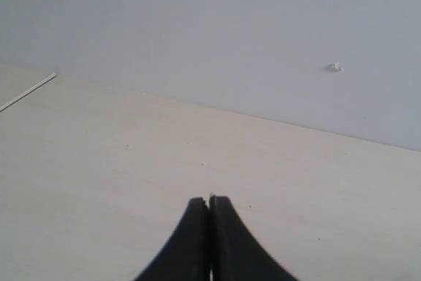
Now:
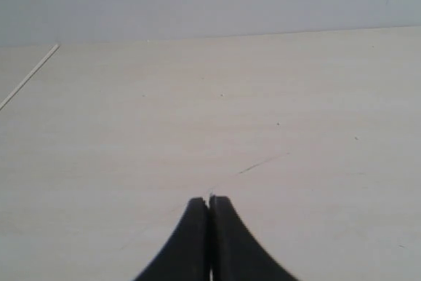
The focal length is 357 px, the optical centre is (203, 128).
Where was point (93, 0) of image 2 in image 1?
[103, 44]
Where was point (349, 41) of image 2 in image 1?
[325, 142]
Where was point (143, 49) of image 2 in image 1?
[137, 99]
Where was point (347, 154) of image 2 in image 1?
[308, 253]
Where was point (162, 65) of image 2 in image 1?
[151, 120]
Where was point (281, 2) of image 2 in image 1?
[272, 92]
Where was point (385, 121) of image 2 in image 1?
[347, 228]
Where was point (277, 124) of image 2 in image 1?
[248, 206]
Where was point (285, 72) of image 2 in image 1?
[264, 157]
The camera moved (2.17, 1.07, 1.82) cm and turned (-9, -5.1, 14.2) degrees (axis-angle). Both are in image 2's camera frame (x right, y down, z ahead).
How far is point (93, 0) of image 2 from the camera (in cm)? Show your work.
In image 1: (103, 44)
Lens distortion: small
Corrected for the turn = (103, 44) rotated by (9, 5.1, -14.2) degrees = (108, 10)
Disparity in x = 108 - 93 = 15 px
Pixels from centre = 108 - 203 = -95 px
Depth = (focal length · move right - pixels from centre · move ahead) / disparity = (357 · 2.17 - (-95) · 1.82) / 15 = (774.69 - (-172.9)) / 15 = 947.59 / 15 = 63.2 cm
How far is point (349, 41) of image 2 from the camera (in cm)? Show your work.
In image 1: (325, 142)
Lens distortion: small
Corrected for the turn = (325, 142) rotated by (9, 5.1, -14.2) degrees = (356, 50)
Disparity in y = 50 - 41 = 9 px, too small to triangulate
Estimated depth ≈ 60.3 cm
